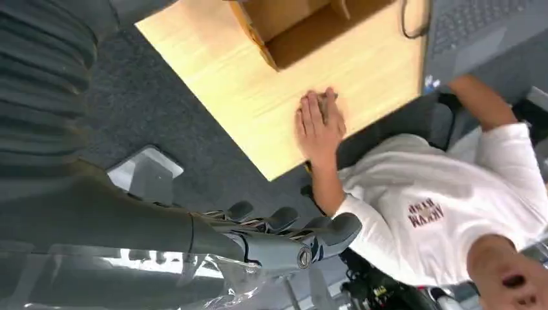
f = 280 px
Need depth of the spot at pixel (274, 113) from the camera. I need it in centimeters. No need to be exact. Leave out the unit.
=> 55
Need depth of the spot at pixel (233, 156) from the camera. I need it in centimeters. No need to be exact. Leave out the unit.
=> 170
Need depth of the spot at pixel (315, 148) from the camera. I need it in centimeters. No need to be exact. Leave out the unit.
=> 59
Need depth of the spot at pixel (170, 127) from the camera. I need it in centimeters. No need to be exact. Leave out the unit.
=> 139
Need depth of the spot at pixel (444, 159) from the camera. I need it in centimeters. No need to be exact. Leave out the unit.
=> 79
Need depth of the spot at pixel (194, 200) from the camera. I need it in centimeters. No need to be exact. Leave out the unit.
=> 188
